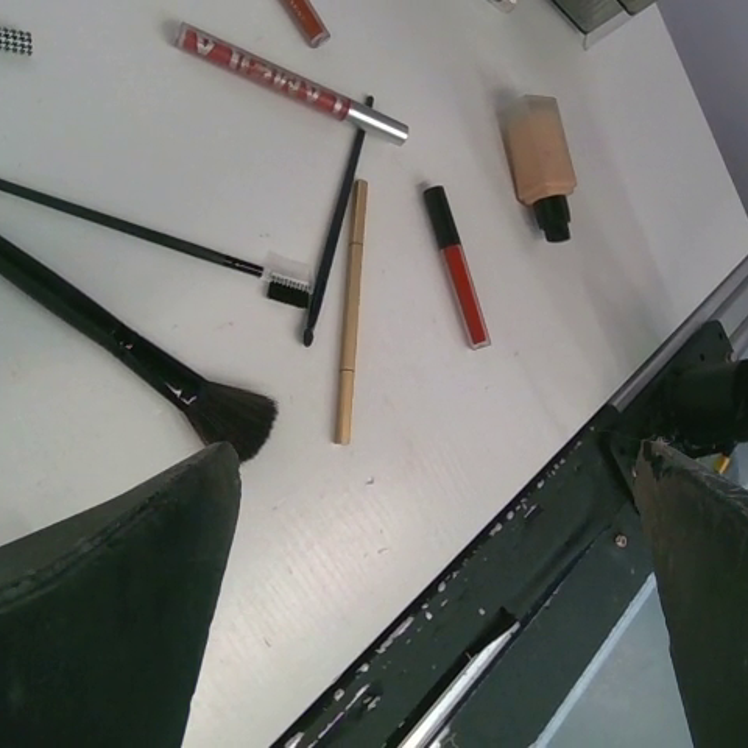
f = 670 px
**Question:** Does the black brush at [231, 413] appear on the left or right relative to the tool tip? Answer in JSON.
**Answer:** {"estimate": "left"}

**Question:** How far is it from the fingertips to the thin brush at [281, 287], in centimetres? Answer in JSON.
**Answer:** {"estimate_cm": 22.5}

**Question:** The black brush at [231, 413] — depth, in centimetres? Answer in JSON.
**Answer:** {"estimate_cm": 31.4}

